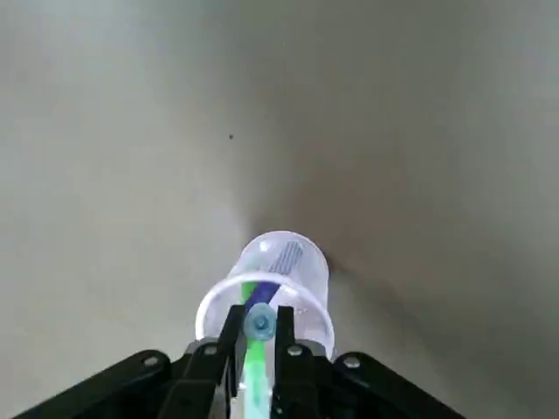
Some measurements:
The pen at (x=260, y=322) and the spot at pixel (x=251, y=53) sit about 205 mm from each other.
The z-distance from the camera to the pen at (x=260, y=322) is 159 mm.
Measured point to point, the spot at pixel (x=206, y=68) and the spot at pixel (x=335, y=230) are 171 mm apart.
The distance between the lens and the spot at pixel (x=517, y=140) is 254 mm.
